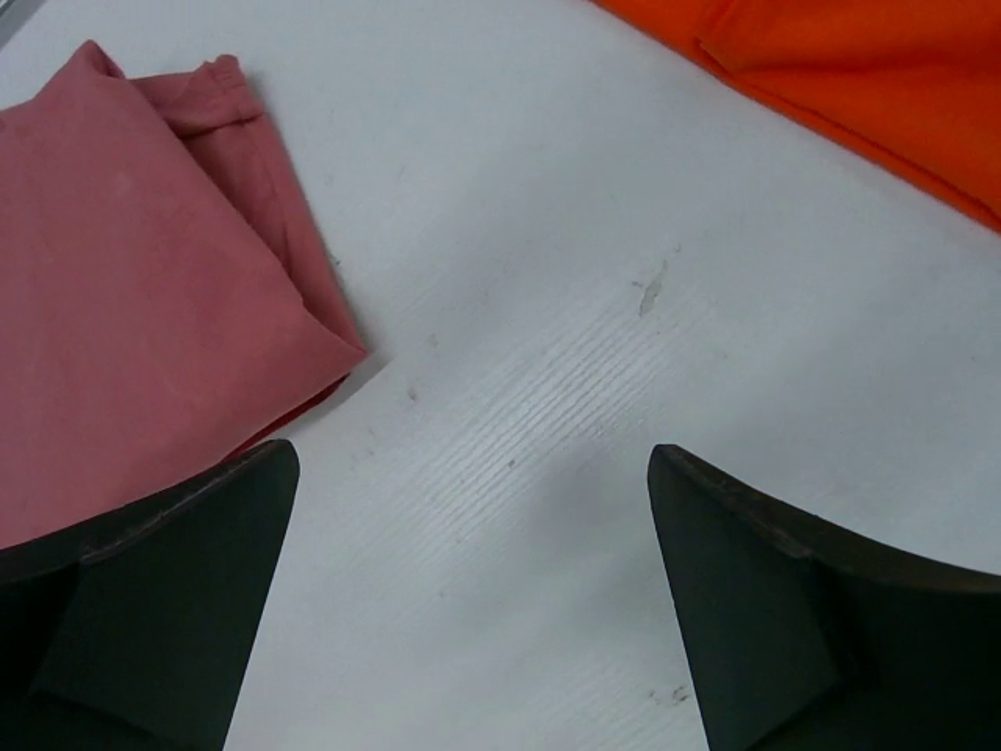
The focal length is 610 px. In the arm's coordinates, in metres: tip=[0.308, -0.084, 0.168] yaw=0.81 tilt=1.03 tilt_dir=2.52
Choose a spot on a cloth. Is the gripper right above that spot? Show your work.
Cloth: at (175, 319)
Where the gripper would land: (556, 460)
Gap right in the image ≈ -0.171 m
Gap up in the image ≈ 0.065 m
Image right, in the arm's axes = (cos(yaw), sin(yaw)) = (cos(0.81), sin(0.81)) = (0.689, 0.724)
Image up, in the arm's axes = (-sin(yaw), cos(yaw)) = (-0.724, 0.689)
Move = gap right × image right + gap up × image up = -0.171 × (0.689, 0.724) + 0.065 × (-0.724, 0.689) = (-0.165, -0.079) m
New position = tip + move = (0.308, -0.084) + (-0.165, -0.079) = (0.143, -0.163) m
Length of the move = √((-0.165)² + (-0.079)²) = 0.183 m
Lined up (within 0.02 m)? 0.183 ≥ 0.02, so no
